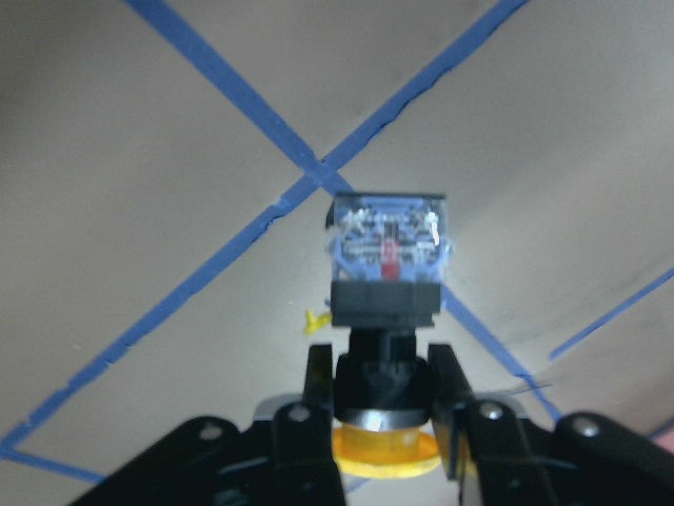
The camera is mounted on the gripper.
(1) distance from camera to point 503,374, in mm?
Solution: 355 millimeters
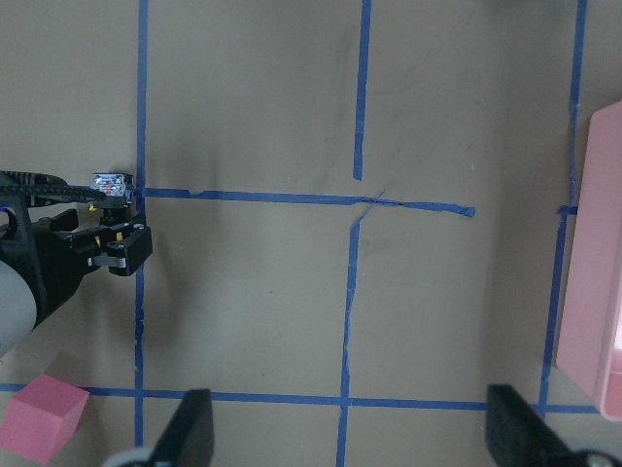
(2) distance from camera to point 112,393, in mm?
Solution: 533 millimeters
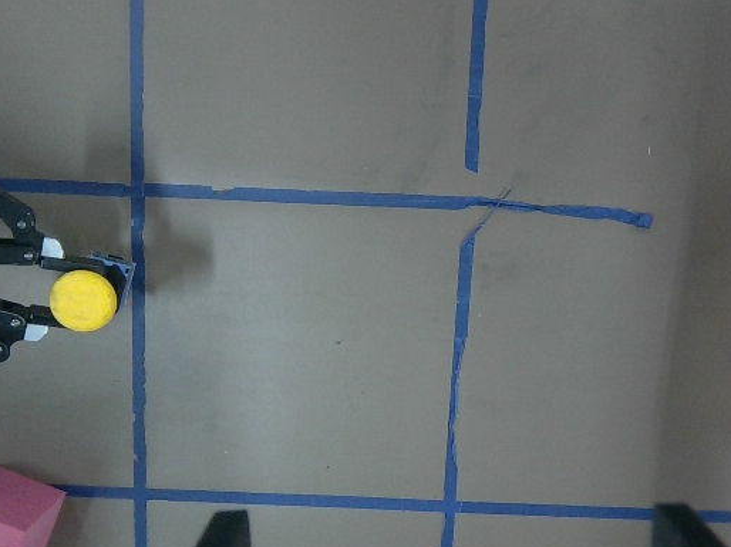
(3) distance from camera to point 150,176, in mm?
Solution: 491 millimeters
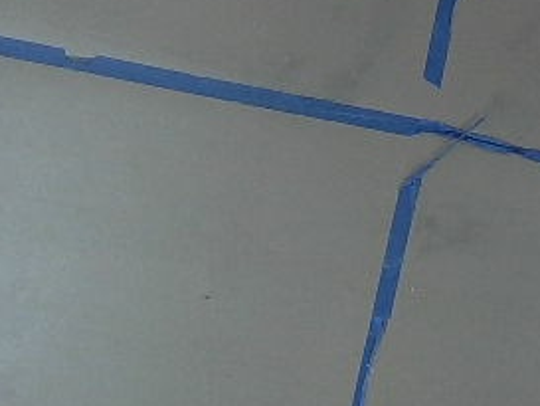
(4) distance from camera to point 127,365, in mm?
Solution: 492 millimeters
